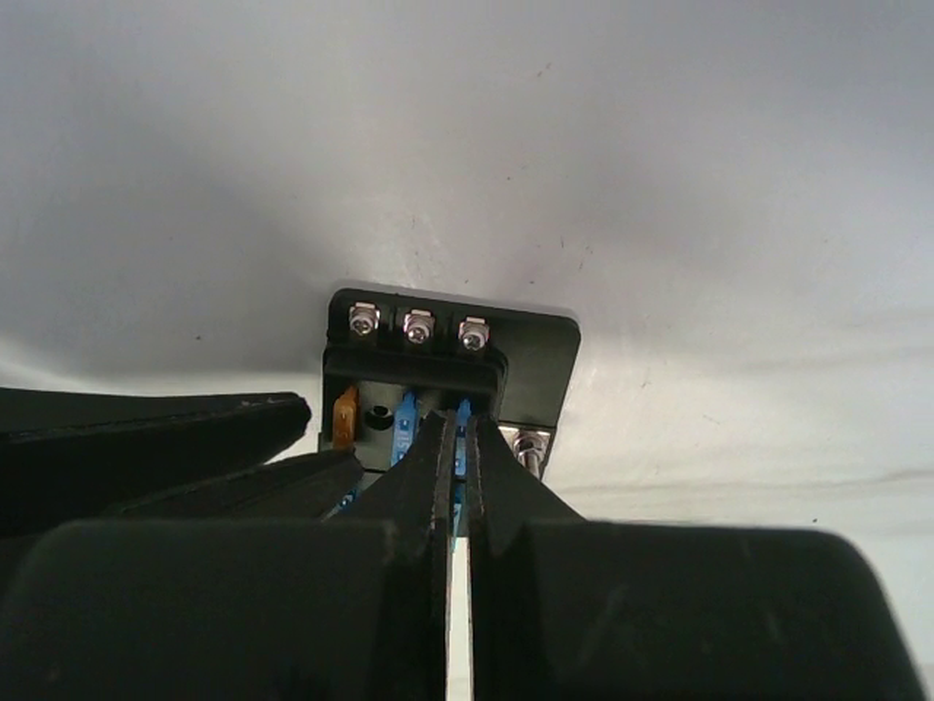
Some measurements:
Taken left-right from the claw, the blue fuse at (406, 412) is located 0.5 in to the left.
